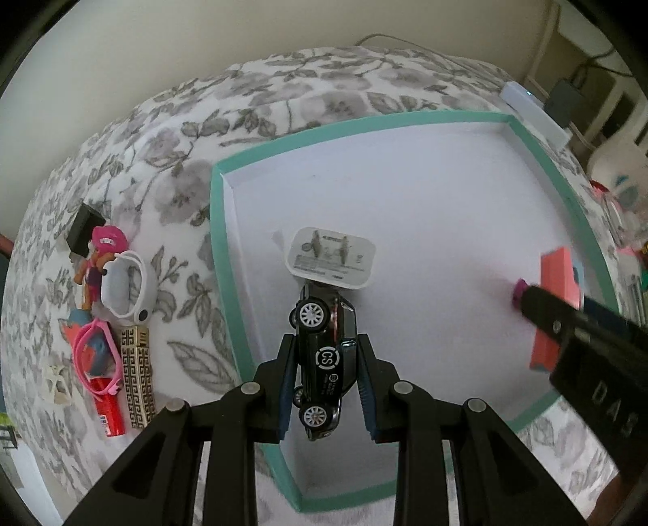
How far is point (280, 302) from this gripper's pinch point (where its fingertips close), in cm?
3.8

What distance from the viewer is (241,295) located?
0.148 m

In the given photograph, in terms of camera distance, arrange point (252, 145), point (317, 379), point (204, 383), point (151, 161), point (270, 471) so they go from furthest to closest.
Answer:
point (151, 161), point (252, 145), point (204, 383), point (270, 471), point (317, 379)

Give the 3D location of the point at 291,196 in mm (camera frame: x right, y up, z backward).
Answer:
(-23, 59, -172)

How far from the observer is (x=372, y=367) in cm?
8.9

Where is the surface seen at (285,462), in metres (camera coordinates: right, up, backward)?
(-0.020, -0.098, -0.105)

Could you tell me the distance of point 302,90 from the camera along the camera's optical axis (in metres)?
0.219

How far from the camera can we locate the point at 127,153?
0.228m

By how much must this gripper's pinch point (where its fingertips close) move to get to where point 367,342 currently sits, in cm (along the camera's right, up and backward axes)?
(1.9, 0.6, 2.5)

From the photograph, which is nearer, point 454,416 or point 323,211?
point 454,416

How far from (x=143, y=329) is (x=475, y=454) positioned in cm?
20.6

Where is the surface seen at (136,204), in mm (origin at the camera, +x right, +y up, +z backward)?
(-189, 75, -192)

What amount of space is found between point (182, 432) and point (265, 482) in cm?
11.0

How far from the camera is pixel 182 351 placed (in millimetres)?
150

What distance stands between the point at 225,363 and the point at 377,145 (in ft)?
0.648

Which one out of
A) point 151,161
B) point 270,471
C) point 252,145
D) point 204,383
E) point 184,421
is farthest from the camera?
point 151,161

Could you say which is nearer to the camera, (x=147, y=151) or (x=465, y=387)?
(x=465, y=387)

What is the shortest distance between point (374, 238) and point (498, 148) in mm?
176

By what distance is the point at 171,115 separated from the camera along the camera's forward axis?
24.1 cm

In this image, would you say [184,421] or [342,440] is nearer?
[184,421]

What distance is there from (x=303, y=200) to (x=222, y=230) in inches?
2.37

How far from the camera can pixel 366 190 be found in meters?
0.168

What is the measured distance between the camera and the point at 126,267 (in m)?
0.168

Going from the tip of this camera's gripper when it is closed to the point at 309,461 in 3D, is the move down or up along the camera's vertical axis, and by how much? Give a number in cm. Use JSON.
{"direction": "down", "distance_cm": 7.7}

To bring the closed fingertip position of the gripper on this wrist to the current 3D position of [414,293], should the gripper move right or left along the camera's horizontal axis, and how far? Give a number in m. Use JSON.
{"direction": "right", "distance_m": 0.056}

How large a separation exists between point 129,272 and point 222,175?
0.399ft

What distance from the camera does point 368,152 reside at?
178 mm
